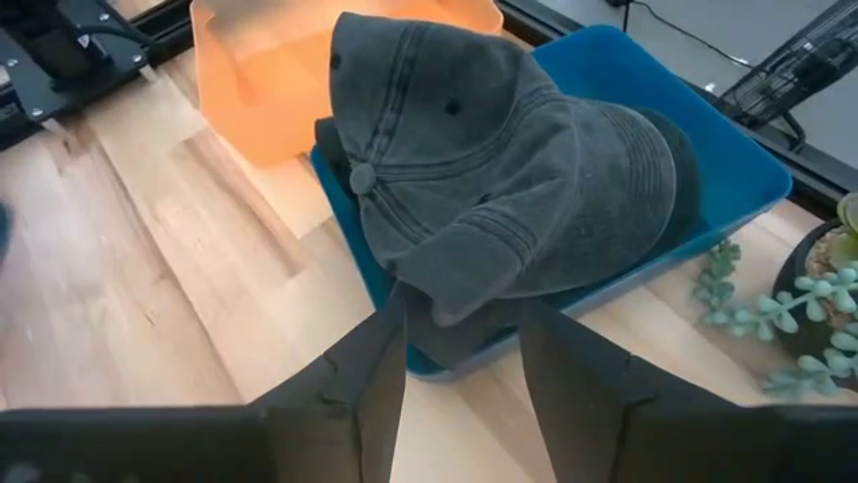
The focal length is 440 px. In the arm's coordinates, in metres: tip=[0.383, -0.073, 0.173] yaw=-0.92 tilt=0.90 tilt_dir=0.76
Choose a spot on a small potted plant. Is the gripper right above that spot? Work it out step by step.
Small potted plant: at (806, 315)
Spot straight below the gripper: (486, 426)
Gap right in the picture ~ 0.174 m
Gap up in the picture ~ 0.046 m
Picture right, in the arm's axes = (cos(yaw), sin(yaw)) = (cos(-0.92), sin(-0.92)) = (0.606, -0.796)
Picture up, in the arm's axes = (-sin(yaw), cos(yaw)) = (0.796, 0.606)
Move = gap right * picture right + gap up * picture up = 0.174 * (0.606, -0.796) + 0.046 * (0.796, 0.606) = (0.142, -0.111) m
Goal = tip + move = (0.383, -0.073) + (0.142, -0.111) = (0.525, -0.184) m
Length of the move = sqrt(0.142**2 + (-0.111)**2) = 0.180 m
Lined up (within 0.02 m)? 0.180 >= 0.02, so no
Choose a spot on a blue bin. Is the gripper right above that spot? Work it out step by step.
Blue bin: at (599, 67)
Spot straight below the gripper: (486, 426)
Gap right in the picture ~ 0.108 m
Gap up in the picture ~ 0.257 m
Picture right, in the arm's axes = (cos(yaw), sin(yaw)) = (cos(-0.92), sin(-0.92)) = (0.606, -0.796)
Picture up, in the arm's axes = (-sin(yaw), cos(yaw)) = (0.796, 0.606)
Move = gap right * picture right + gap up * picture up = 0.108 * (0.606, -0.796) + 0.257 * (0.796, 0.606) = (0.270, 0.070) m
Goal = tip + move = (0.383, -0.073) + (0.270, 0.070) = (0.653, -0.003) m
Length of the move = sqrt(0.270**2 + 0.070**2) = 0.279 m
Lined up (within 0.02 m)? 0.279 >= 0.02, so no
